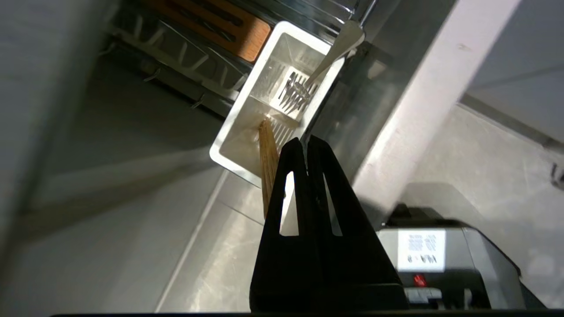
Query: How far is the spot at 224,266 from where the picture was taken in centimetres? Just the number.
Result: 97
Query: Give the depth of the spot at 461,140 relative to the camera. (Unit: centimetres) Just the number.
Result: 84
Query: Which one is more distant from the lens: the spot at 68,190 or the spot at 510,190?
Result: spot at 510,190
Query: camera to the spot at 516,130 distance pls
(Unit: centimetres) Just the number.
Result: 82
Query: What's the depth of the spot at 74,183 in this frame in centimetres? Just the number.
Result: 19
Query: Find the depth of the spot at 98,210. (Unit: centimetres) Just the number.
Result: 22
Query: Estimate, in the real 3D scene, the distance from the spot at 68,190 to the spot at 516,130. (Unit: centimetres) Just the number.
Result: 105
